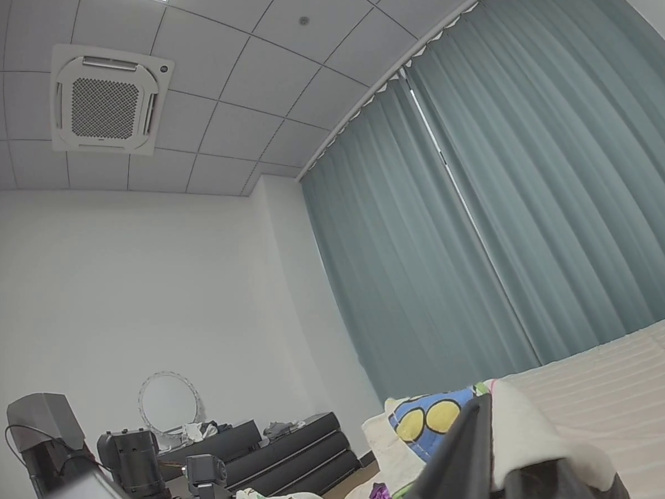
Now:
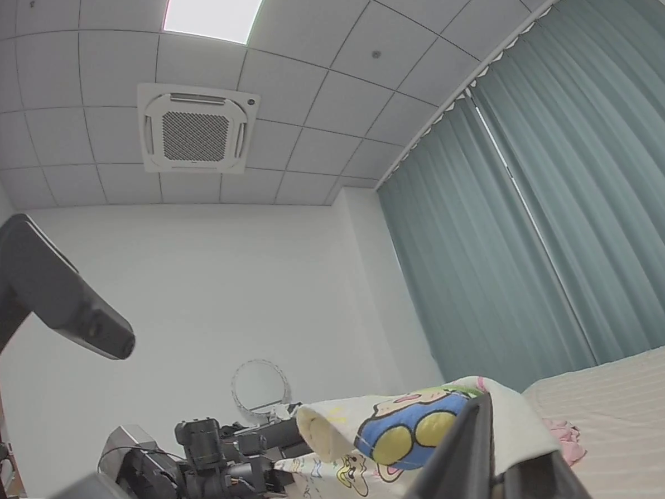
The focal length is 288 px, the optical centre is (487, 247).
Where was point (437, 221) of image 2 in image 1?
[362, 212]
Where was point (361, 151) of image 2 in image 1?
[282, 134]
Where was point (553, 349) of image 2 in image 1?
[493, 350]
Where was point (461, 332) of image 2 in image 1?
[390, 336]
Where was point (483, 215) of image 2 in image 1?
[413, 204]
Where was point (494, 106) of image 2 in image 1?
[430, 88]
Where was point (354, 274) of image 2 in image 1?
[272, 273]
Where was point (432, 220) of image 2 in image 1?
[357, 211]
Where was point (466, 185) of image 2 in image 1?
[394, 171]
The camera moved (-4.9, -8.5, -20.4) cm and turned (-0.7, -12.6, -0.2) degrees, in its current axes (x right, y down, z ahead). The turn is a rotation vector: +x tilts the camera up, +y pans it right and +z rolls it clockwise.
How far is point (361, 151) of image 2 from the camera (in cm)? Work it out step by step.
Match in image 1: (282, 134)
Lens distortion: too large to triangulate
Depth by eye ≈ 268.8 cm
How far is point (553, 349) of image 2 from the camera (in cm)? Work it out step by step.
Match in image 1: (493, 350)
Lens distortion: small
With the camera's turn undone = (493, 350) rotated by (0.7, 12.6, 0.2) degrees = (557, 349)
Shift in x = 557 − 553 = 4 px, too small to triangulate
Depth by eye ≈ 204.2 cm
